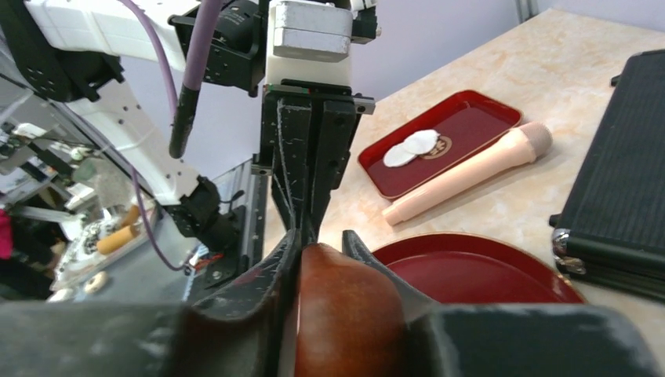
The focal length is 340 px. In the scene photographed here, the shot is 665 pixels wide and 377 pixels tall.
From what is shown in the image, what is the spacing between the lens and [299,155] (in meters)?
0.234

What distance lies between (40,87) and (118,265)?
552 millimetres

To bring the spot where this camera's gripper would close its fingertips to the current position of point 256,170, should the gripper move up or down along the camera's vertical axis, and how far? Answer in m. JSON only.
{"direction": "up", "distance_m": 0.038}

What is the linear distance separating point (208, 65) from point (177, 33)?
0.038 meters

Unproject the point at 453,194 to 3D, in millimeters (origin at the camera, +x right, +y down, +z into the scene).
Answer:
(162, 5, 453)

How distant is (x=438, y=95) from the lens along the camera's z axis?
68.1cm

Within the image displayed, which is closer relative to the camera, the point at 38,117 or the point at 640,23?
the point at 640,23

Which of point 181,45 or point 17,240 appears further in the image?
point 17,240

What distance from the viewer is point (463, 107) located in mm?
605

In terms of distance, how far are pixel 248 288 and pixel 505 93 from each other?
2.028ft

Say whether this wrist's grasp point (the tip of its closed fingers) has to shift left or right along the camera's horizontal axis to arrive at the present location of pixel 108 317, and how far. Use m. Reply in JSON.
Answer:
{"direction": "left", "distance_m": 0.018}

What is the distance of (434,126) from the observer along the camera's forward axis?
0.611 m

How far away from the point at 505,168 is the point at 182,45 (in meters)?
0.398

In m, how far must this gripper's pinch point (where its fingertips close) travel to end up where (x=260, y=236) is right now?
0.506

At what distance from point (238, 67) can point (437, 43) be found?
641 millimetres

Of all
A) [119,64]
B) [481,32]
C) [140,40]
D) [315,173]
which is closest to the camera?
[315,173]

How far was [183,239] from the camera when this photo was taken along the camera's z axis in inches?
29.95

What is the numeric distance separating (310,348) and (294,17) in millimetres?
165

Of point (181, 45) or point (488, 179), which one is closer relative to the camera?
point (181, 45)

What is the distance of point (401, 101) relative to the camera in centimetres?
74.1

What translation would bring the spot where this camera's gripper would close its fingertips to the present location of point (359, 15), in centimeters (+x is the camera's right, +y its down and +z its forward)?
(1.9, -11.8, 3.8)

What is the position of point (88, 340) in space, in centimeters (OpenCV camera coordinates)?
(-2.3, 1.4, 3.2)

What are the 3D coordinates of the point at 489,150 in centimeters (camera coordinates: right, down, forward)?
(20.5, -5.3, 44.2)

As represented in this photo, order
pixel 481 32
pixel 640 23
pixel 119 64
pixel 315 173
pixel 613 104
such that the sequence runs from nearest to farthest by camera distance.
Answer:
pixel 315 173 → pixel 613 104 → pixel 119 64 → pixel 640 23 → pixel 481 32

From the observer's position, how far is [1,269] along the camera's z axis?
2.118 meters

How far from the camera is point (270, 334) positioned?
72mm

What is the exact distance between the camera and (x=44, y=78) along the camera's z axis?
38.7 centimetres
